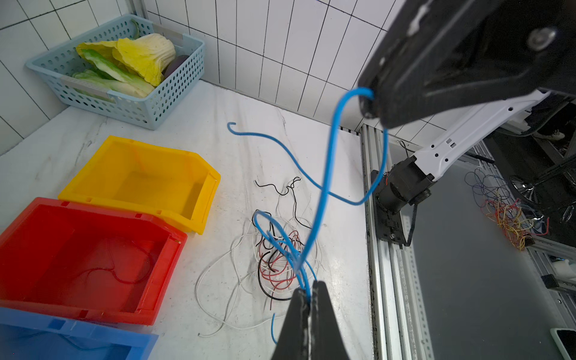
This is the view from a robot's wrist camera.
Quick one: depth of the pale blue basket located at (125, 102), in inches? 15.6 in
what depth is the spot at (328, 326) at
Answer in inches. 2.7 in
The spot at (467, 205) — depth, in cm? 62.9 cm
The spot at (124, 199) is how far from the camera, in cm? 35.8 cm
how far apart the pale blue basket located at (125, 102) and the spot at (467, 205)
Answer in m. 0.920 m
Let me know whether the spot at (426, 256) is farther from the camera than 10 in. Yes
